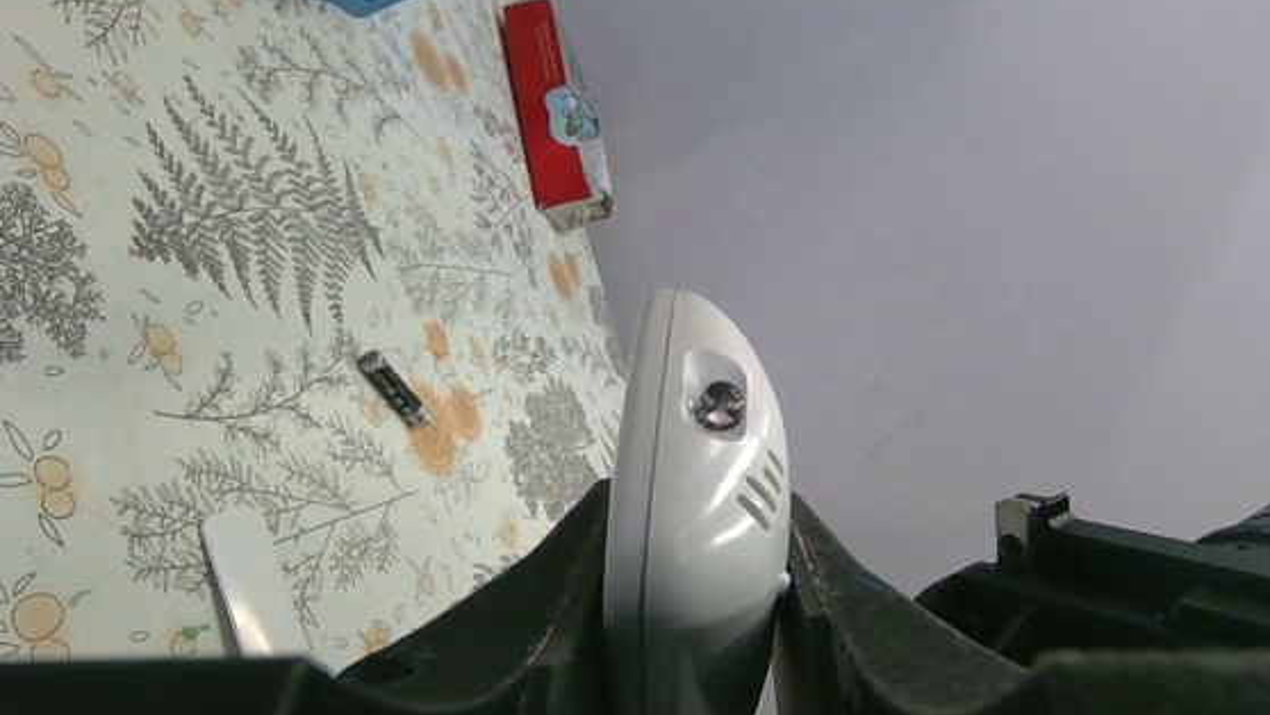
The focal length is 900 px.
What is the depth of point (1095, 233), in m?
0.75
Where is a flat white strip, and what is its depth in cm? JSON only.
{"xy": [240, 584], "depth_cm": 27.0}
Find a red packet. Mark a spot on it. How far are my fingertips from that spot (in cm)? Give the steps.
Where the fingertips would meet: at (702, 508), depth: about 14.9 cm
Red packet: at (551, 144), depth: about 68.6 cm
Forward = object depth - fingertip depth = 68.6 - 14.9 = 53.7 cm
Right of the fingertips: about -12.1 cm
Down from the fingertips: about -21.4 cm
Total distance = sqrt(forward^2 + right^2 + down^2) = sqrt(53.7^2 + (-12.1)^2 + (-21.4)^2) = 59.1 cm
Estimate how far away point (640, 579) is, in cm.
8.7
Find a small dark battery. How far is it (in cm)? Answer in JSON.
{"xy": [392, 385], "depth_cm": 38.5}
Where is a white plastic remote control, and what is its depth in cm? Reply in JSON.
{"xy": [702, 426], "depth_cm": 9.3}
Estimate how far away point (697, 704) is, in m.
0.09
